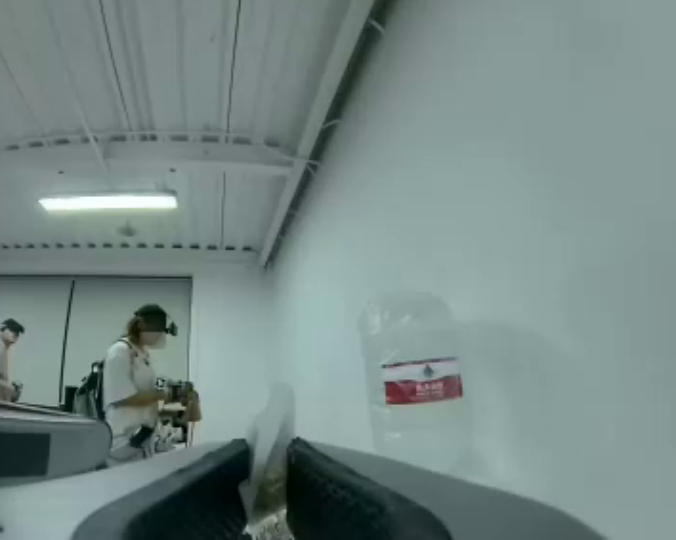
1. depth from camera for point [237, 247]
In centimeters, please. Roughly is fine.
355 cm
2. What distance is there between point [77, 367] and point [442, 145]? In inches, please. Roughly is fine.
161 in
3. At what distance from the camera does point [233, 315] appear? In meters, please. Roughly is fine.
3.23 m
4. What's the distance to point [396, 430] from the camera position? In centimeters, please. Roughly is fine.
64 cm
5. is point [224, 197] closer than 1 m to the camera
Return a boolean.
false
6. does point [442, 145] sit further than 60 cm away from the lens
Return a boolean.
true
